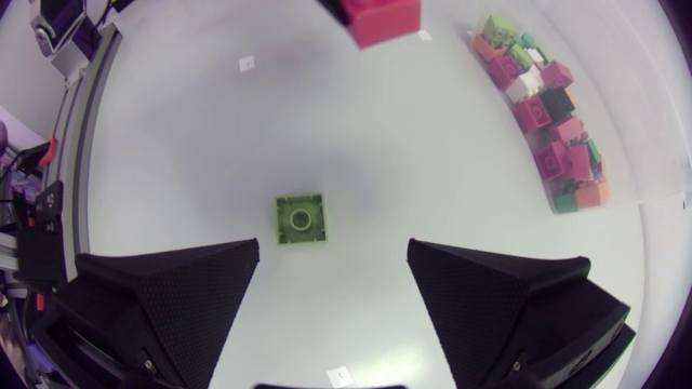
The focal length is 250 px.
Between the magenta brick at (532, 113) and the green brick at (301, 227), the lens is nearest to the green brick.
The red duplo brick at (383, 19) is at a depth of 83 millimeters.
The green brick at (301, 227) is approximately 31 millimeters in width.
